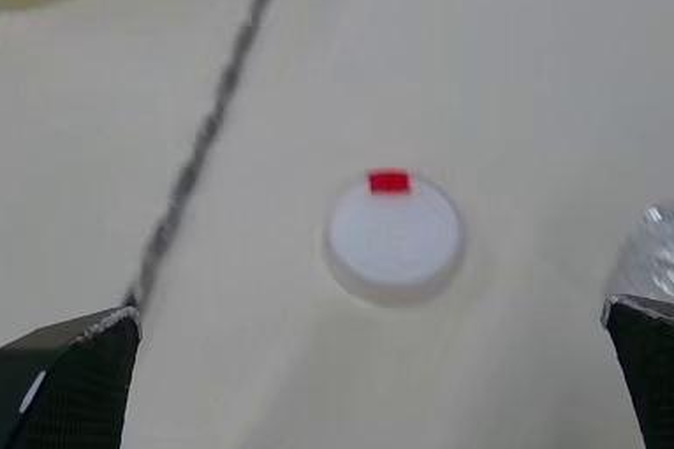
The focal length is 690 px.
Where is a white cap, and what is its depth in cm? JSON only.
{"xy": [396, 228], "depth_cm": 20.1}
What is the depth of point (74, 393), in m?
0.076
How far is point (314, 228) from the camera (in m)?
0.204
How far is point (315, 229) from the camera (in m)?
0.203
